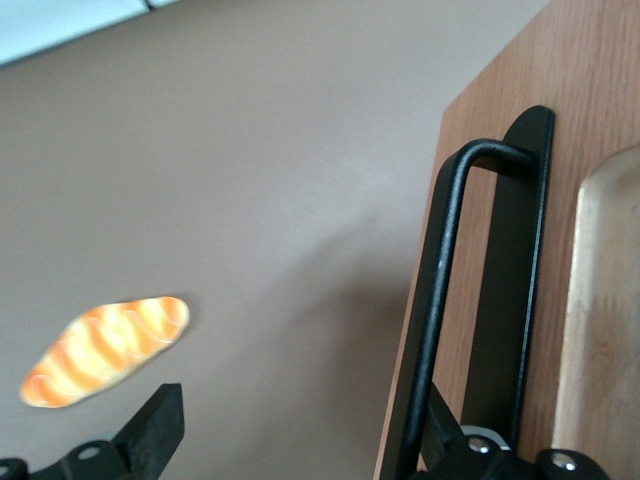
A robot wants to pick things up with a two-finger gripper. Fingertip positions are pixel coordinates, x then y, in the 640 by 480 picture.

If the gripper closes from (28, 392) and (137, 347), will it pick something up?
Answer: No

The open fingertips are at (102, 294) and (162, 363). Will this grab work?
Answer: Yes

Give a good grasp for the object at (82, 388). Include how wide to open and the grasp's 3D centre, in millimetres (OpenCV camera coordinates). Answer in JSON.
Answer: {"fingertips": [[82, 304], [141, 382]], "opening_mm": 86, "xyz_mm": [-184, 85, 337]}

